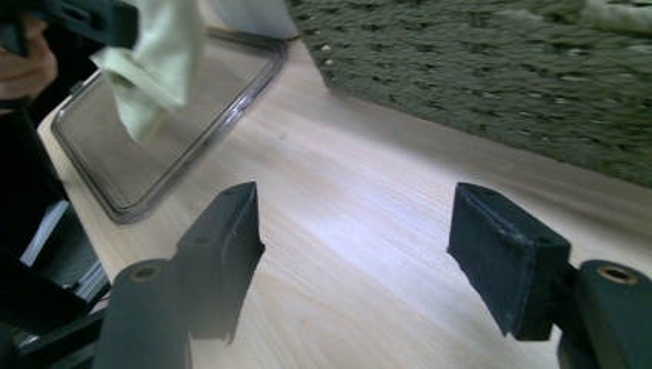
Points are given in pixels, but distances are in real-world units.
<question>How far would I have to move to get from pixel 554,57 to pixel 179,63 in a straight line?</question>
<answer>Best guess: 17.0 centimetres.</answer>
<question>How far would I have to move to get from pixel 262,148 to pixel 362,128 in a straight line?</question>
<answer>Best guess: 7.4 centimetres.</answer>
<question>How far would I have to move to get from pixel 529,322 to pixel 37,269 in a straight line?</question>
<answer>Best guess: 168.3 centimetres.</answer>
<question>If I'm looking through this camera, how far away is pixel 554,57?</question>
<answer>The depth is 11.3 centimetres.</answer>
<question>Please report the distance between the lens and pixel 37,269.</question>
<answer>126.6 centimetres from the camera.</answer>
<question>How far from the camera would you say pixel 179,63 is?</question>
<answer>Depth: 17.7 centimetres.</answer>
